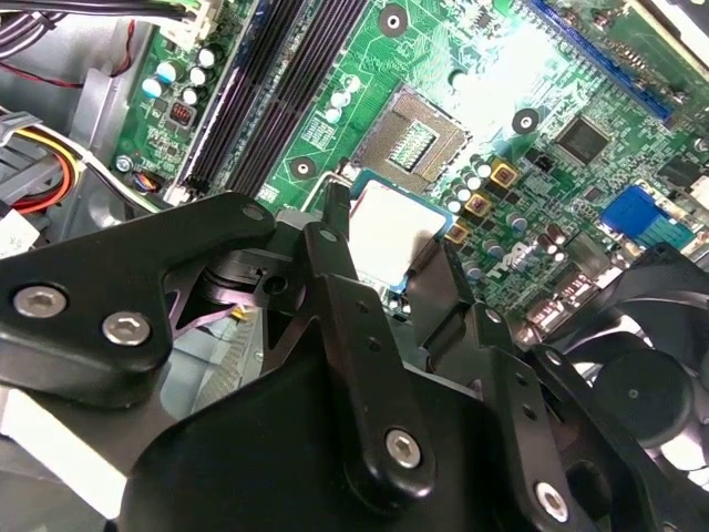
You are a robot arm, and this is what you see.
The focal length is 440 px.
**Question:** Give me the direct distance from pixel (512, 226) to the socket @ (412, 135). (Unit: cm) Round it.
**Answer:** 7 cm

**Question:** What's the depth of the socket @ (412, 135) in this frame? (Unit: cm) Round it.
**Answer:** 20 cm

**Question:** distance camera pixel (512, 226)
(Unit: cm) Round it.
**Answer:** 22 cm

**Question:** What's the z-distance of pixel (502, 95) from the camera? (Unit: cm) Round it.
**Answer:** 19 cm

